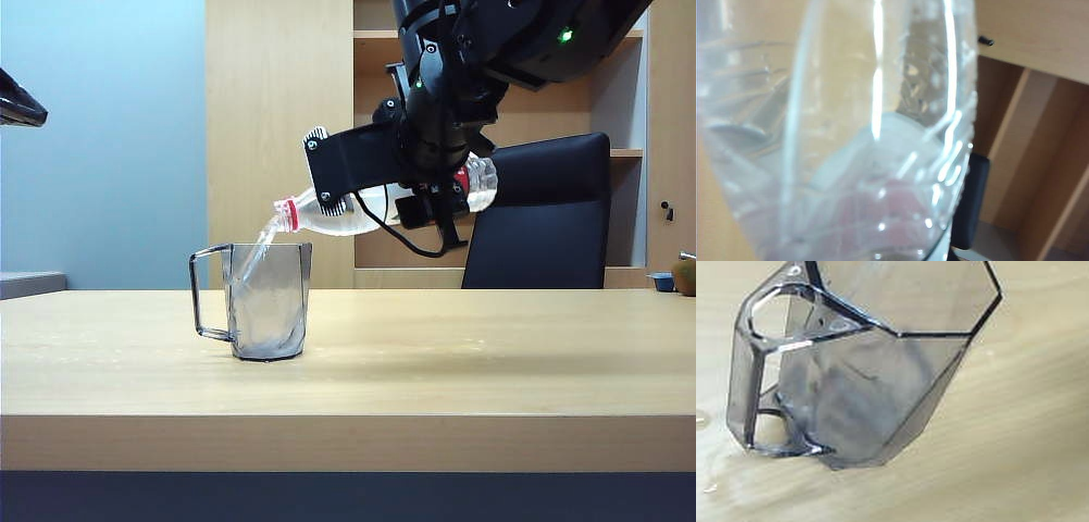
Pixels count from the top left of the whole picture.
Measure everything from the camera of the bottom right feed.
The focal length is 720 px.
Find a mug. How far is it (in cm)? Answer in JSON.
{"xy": [870, 352], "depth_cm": 26.8}
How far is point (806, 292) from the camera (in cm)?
26.2
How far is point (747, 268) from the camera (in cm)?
39.9
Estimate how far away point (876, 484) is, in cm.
33.8
